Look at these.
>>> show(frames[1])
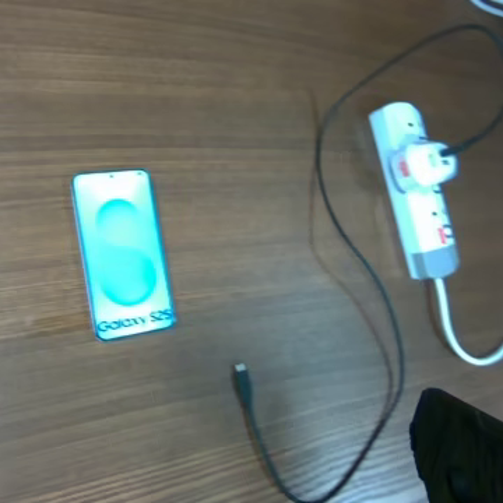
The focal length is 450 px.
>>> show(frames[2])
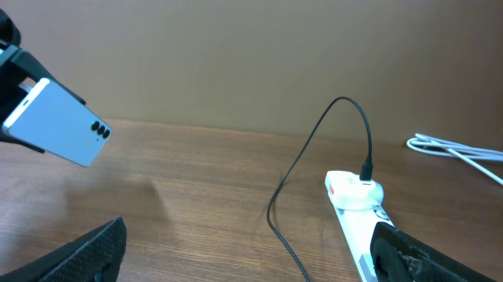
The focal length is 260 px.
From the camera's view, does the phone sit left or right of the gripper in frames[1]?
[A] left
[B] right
A
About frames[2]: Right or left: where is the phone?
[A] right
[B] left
B
